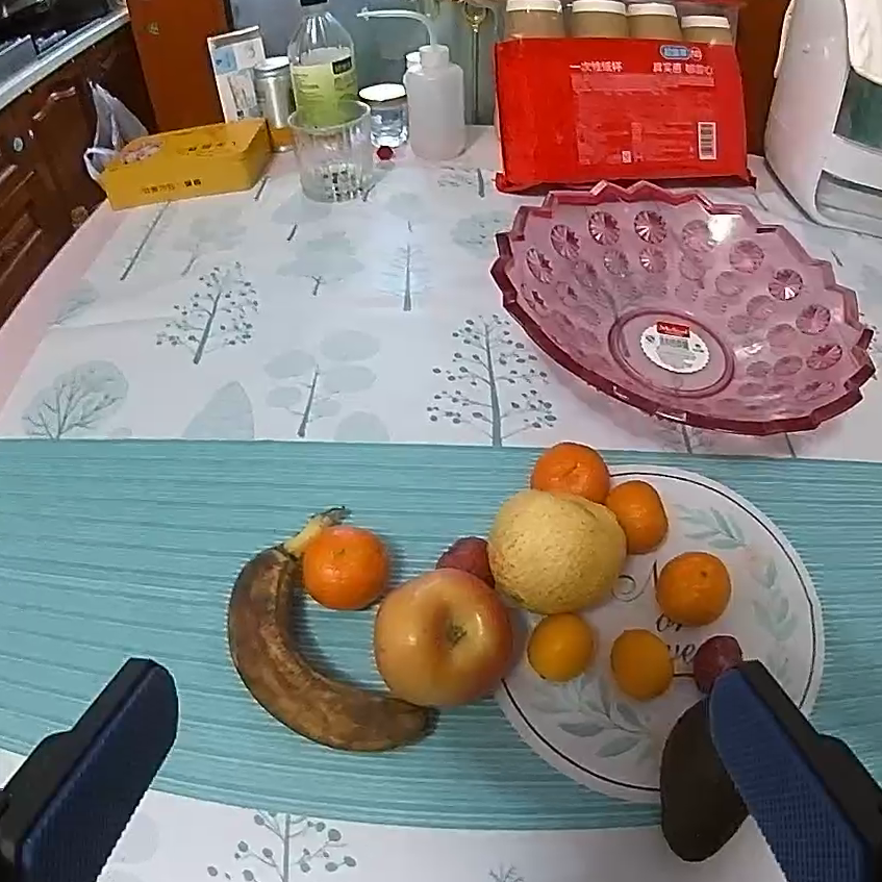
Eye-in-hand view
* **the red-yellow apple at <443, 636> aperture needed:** 64 millimeters
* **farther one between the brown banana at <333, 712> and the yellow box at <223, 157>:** the yellow box
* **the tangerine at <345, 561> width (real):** 45 millimeters
